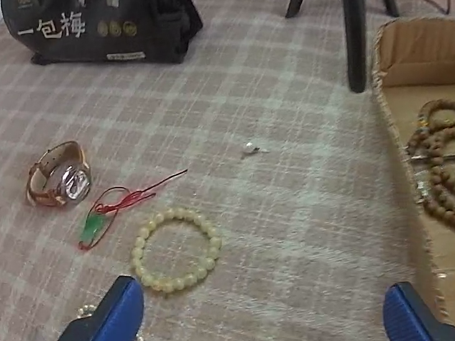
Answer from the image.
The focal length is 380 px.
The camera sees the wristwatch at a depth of 265 millimetres.
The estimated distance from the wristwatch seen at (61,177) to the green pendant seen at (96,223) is 46 millimetres.
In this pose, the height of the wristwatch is 20 millimetres.
